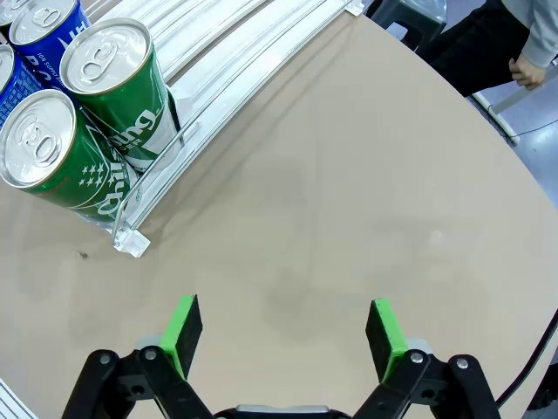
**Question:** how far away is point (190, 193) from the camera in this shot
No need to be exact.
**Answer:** around 264 millimetres

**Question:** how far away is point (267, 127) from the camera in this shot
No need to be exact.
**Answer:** around 283 millimetres

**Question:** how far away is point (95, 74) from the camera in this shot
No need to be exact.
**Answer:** around 125 millimetres

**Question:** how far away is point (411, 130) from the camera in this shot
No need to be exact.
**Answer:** around 308 millimetres

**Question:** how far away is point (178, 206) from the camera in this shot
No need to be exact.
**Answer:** around 261 millimetres

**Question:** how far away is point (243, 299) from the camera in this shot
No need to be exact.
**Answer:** around 258 millimetres

